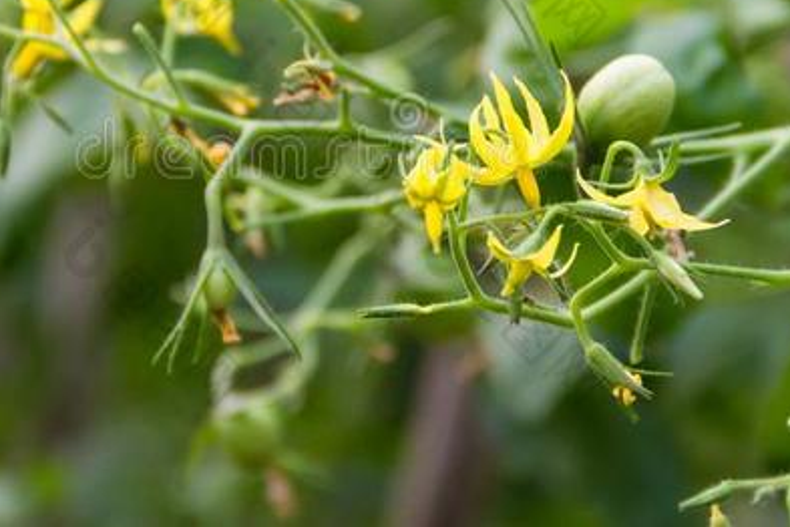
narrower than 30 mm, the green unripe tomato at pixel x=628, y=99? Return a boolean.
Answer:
True
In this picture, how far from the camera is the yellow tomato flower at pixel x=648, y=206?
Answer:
335 mm
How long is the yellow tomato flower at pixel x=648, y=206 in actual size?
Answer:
20 mm
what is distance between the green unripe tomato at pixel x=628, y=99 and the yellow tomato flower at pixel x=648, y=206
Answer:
28 mm
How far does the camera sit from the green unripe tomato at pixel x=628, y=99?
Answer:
359 mm
